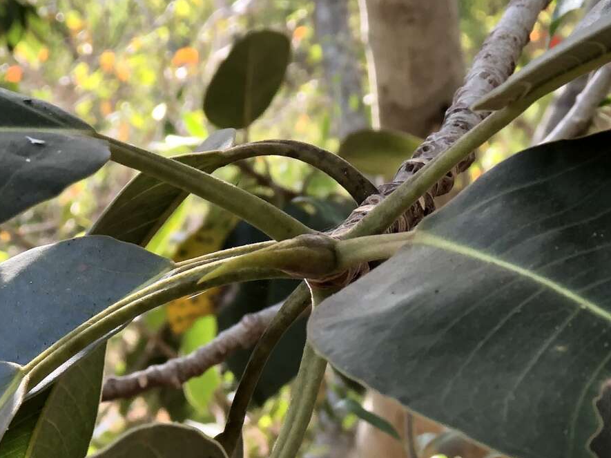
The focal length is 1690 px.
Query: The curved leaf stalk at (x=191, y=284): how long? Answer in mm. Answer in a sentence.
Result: My estimate is 87 mm.
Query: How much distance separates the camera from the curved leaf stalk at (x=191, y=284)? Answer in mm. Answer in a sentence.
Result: That's 457 mm.
